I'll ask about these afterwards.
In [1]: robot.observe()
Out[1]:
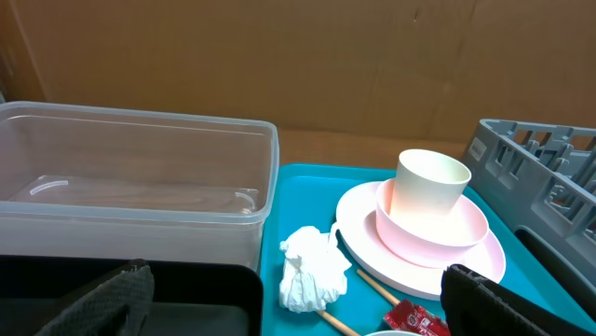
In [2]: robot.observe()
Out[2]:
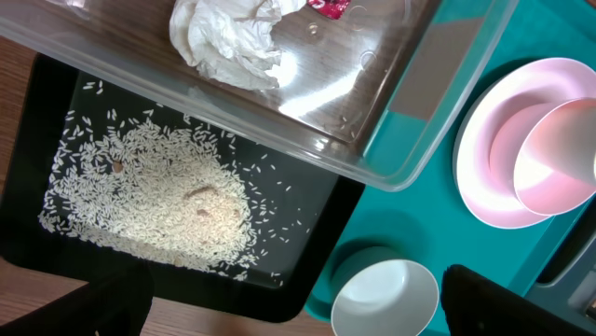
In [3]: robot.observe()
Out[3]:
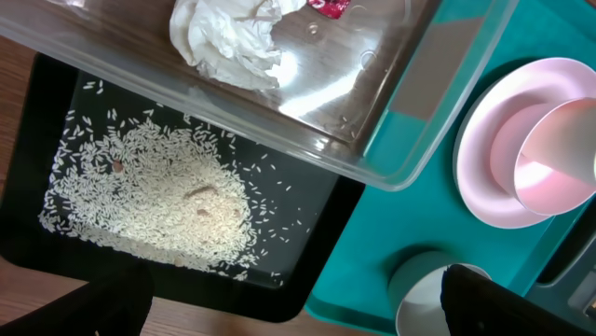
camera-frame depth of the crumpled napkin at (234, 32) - 0.208 meters
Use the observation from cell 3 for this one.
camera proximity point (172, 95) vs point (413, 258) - Point (172, 95)
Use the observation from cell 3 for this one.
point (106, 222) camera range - 0.283 meters
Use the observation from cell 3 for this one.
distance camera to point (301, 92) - 0.280 meters
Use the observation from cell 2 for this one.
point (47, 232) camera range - 0.276 meters
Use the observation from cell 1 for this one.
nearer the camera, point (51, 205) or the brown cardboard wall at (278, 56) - Point (51, 205)
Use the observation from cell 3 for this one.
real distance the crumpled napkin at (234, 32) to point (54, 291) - 0.306 meters
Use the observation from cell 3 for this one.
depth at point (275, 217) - 0.313 meters
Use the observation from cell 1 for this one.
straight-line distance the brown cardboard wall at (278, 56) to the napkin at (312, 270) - 0.414 meters
